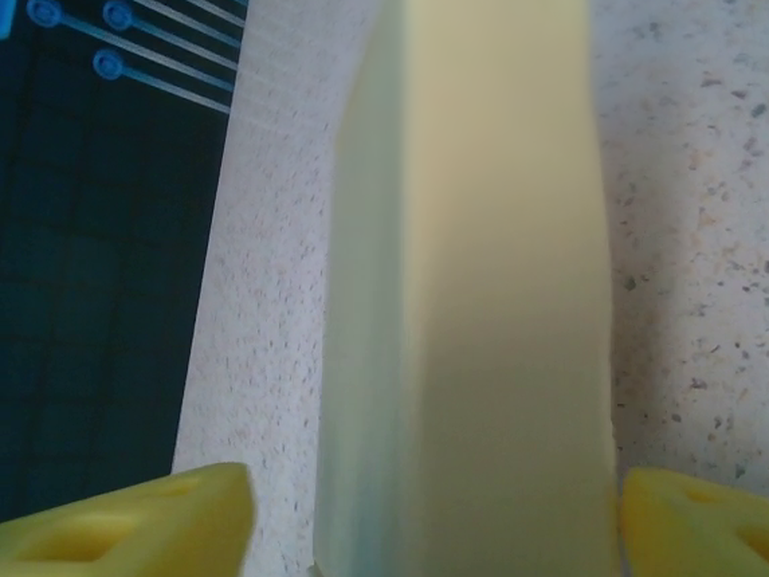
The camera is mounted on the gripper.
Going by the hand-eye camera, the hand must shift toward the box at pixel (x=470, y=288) up.
